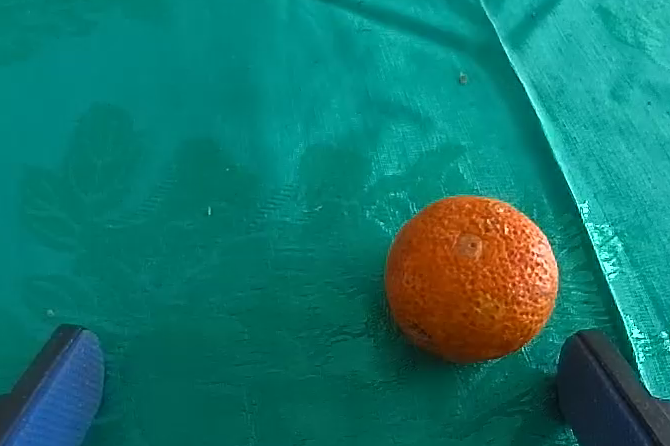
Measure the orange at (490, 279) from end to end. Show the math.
Physical span ~ 3.1 cm
Edges: (385, 279), (557, 279)
Span in the image = 557 - 385 = 172 px
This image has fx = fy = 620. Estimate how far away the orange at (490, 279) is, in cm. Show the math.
Depth = focal length * physical span / span in the image = 620 * 3.1 / 172 = 11.2 cm
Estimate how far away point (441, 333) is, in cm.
10.2
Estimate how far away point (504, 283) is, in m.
0.100
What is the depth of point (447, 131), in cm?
15.0
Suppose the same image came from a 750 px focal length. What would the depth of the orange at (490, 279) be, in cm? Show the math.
Depth = focal length * physical span / span in the image = 750 * 3.1 / 172 = 13.5 cm
